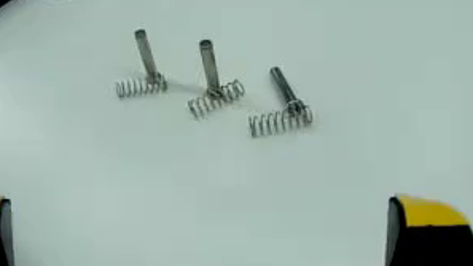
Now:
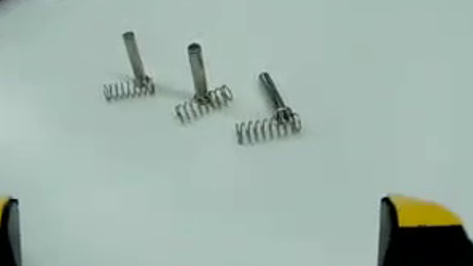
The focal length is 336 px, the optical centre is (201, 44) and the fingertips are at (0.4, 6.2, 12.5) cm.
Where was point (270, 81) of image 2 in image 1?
[281, 75]
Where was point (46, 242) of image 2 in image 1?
[48, 241]
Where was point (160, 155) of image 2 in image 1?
[173, 150]
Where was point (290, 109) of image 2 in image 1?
[302, 101]
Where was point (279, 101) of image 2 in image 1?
[290, 94]
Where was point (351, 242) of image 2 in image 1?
[356, 240]
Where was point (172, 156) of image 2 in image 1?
[182, 153]
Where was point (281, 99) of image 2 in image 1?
[292, 92]
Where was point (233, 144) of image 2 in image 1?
[245, 137]
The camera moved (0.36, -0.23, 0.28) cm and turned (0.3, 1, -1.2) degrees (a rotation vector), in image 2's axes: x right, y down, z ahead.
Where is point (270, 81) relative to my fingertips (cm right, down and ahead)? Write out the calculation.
In image 1: (281, 75)
Lens distortion: small
Without the rotation = (281, 75) rotated by (-0.3, -1, 1.2) degrees = (274, 78)
Shift in x = 274 − 270 = 4 px, too small to triangulate
Estimated depth ≈ 30.6 cm
Right of the camera = (x − centre x) × depth / focal length = (270 − 201) × 30.6 / 336 = 6.3 cm
Down from the camera = (y − centre y) × depth / focal length = (81 − 44) × 30.6 / 336 = 3.4 cm
From the fingertips = (right, down, depth) − fingertips = (6.3, 3.4, 30.6) − (0.4, 6.2, 12.5) = (5.9, -2.8, 18.1) cm
Would the fingertips close on that exact spot? no
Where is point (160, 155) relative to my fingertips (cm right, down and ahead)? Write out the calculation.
In image 1: (173, 150)
Lens distortion: small
Without the rotation = (173, 150) rotated by (-0.3, -1, 1.2) degrees = (165, 151)
Shift in x = 165 − 160 = 5 px, too small to triangulate
Estimated depth ≈ 25.9 cm
Right of the camera ≈ -3.4 cm
Down from the camera ≈ 8.9 cm
From the fingertips = (right, down, depth) − fingertips = (-3.4, 8.9, 25.9) − (0.4, 6.2, 12.5) = (-3.8, 2.7, 13.4) cm
Would the fingertips close on that exact spot? no
